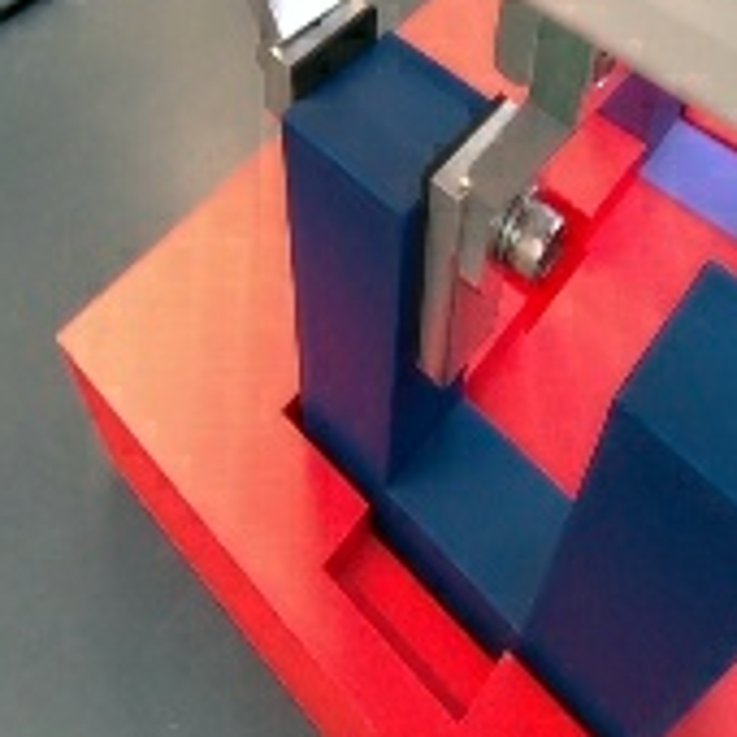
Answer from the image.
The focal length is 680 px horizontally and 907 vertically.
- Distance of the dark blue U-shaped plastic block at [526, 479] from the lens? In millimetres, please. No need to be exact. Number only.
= 168
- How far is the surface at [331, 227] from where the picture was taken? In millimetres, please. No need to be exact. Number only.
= 131
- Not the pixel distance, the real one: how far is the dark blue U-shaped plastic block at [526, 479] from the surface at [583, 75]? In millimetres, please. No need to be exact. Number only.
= 83
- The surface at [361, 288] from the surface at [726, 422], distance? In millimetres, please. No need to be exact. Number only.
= 66
